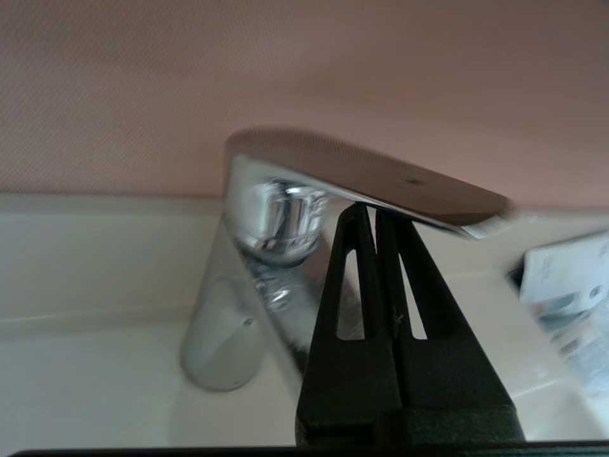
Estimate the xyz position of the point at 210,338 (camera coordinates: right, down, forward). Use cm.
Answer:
(-5.1, 6.0, 22.7)

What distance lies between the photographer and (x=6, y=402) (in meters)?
0.222

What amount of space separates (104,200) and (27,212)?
34 mm

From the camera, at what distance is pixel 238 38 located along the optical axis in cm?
18.4

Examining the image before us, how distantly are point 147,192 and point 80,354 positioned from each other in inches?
4.18

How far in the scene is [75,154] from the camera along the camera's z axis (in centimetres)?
20.2

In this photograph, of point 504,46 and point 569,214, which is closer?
point 504,46

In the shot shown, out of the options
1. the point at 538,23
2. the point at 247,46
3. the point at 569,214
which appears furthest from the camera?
the point at 569,214

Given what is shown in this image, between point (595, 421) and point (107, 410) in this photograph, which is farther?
point (595, 421)

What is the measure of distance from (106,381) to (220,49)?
192 millimetres

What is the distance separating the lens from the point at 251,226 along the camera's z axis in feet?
0.511

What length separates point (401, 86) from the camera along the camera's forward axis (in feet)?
0.740

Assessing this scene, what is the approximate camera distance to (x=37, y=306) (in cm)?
24.8

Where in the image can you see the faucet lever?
(373, 175)

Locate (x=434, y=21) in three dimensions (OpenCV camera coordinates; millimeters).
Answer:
(65, -104, 203)

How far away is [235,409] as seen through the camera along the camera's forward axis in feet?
0.832

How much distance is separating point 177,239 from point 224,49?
0.111m

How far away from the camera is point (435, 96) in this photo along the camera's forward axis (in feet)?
0.777
